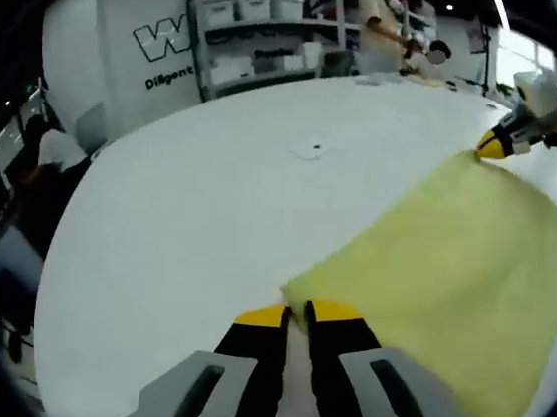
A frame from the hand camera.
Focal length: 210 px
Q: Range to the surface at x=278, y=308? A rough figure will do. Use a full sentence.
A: From the look of it, the surface at x=278, y=308 is 0.10 metres from the camera.
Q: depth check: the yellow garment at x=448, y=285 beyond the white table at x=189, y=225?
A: No.
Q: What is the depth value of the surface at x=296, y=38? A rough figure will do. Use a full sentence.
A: The surface at x=296, y=38 lies at roughly 2.10 metres from the camera.
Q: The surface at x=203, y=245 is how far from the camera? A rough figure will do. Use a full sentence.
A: The surface at x=203, y=245 appears at a camera distance of 0.18 metres.
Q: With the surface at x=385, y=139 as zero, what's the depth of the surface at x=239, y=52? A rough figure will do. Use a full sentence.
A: Seen from the camera, the surface at x=239, y=52 lies further off than the surface at x=385, y=139 by about 1.63 metres.
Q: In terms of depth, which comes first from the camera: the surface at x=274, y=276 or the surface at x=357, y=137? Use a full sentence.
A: In the comparison between the surface at x=274, y=276 and the surface at x=357, y=137, the closer to the camera is the surface at x=274, y=276.
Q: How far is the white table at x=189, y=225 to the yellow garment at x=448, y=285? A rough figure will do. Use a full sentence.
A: The estimated distance from the yellow garment at x=448, y=285 to the white table at x=189, y=225 is 0.23 metres.
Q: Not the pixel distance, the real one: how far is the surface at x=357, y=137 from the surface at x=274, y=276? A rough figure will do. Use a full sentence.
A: The distance from the surface at x=357, y=137 to the surface at x=274, y=276 is 0.25 metres.
